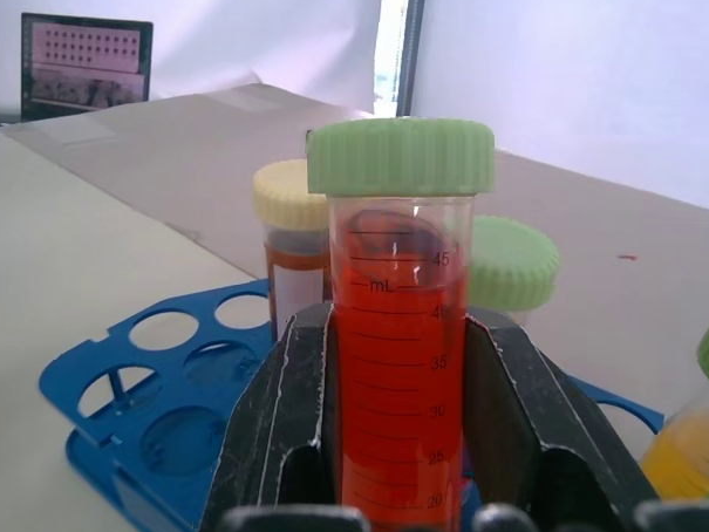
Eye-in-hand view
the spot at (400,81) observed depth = 897mm.
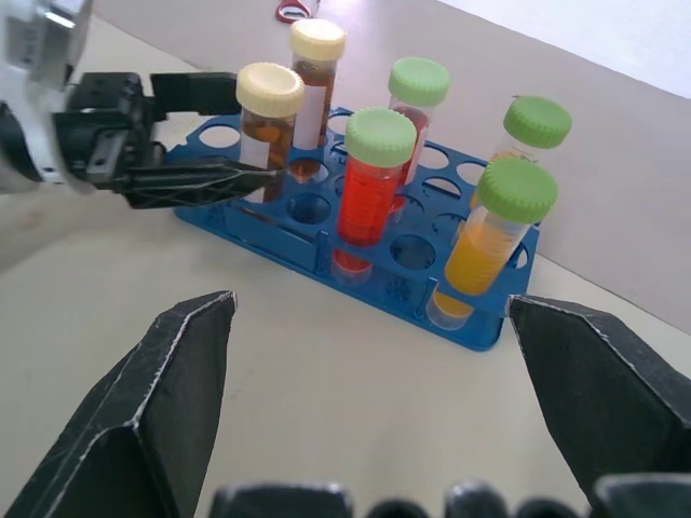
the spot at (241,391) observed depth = 238mm.
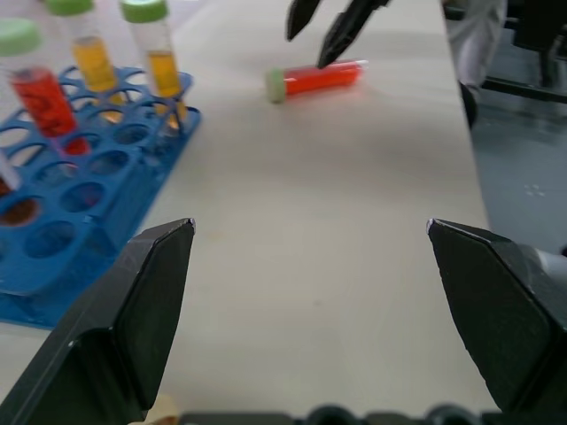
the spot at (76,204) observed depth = 230mm.
